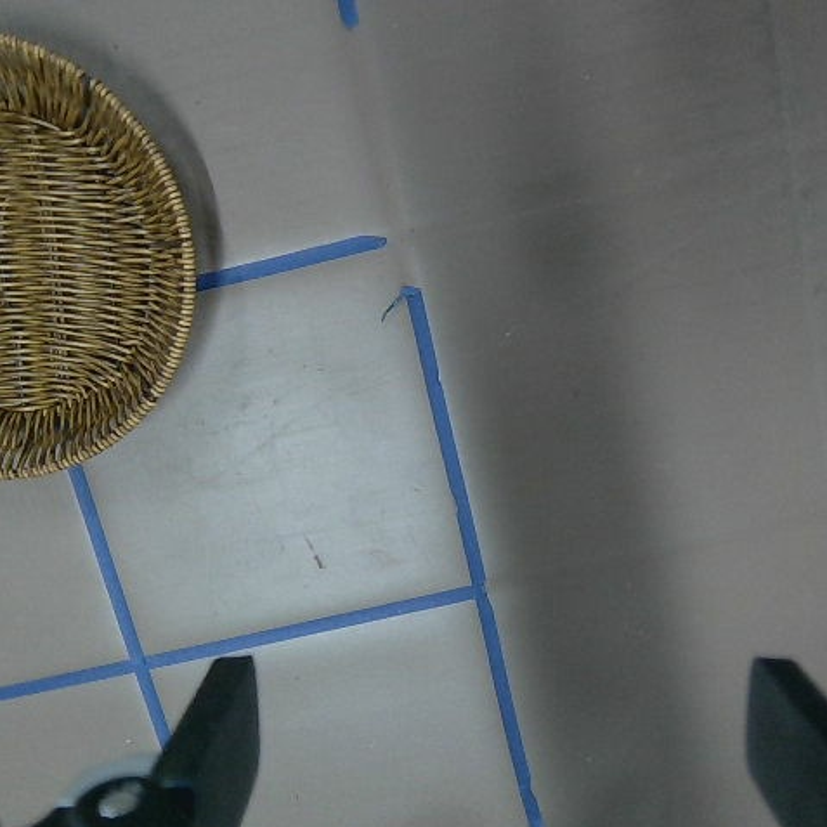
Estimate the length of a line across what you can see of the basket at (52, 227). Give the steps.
Actual size ≈ 24.1 cm
Edge pixels: (28, 42), (28, 475)
Size in pixels = 475 − 42 = 433 px
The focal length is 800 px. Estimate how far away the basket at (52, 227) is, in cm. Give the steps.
Distance = focal length × actual size ÷ size in pixels = 800 × 24.1 ÷ 433 = 44.5 cm
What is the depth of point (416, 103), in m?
0.467
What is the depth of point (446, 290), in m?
0.489
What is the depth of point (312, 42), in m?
0.460
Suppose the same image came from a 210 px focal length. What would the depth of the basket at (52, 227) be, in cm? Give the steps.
Distance = focal length × actual size ÷ size in pixels = 210 × 24.1 ÷ 433 = 11.7 cm
